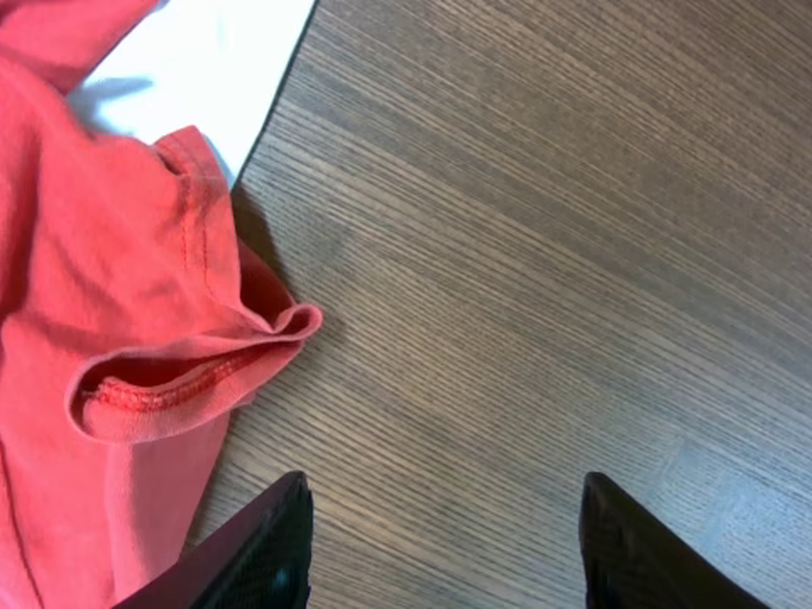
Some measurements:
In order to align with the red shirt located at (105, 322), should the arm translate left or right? Left
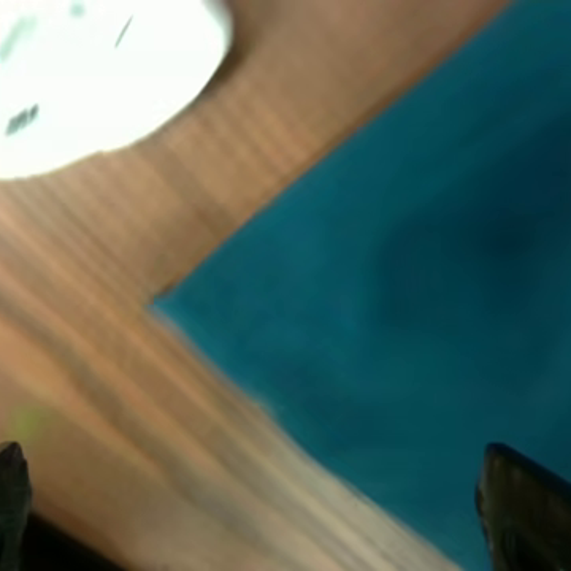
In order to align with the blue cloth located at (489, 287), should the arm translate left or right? Right
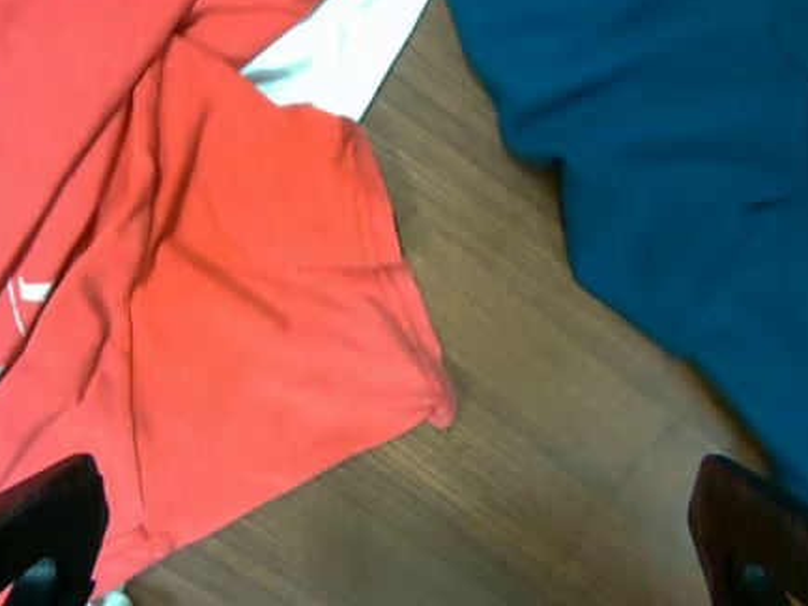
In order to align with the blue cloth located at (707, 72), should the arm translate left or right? Right
